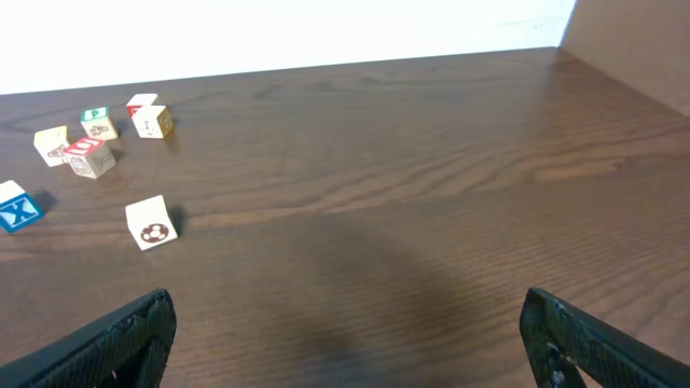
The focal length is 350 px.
The approach depth from the fingertips to the pale drawing block @ (51, 143) is about 0.287 m.
The approach depth from the fingertips to the sketch-faced block @ (87, 154) is about 0.266 m.
The arm's lateral step to align the jaws with the pale drawing block @ (51, 143) is 0.315 m left.
Measured against the claw, the sketch-faced block @ (87, 154) lies left.
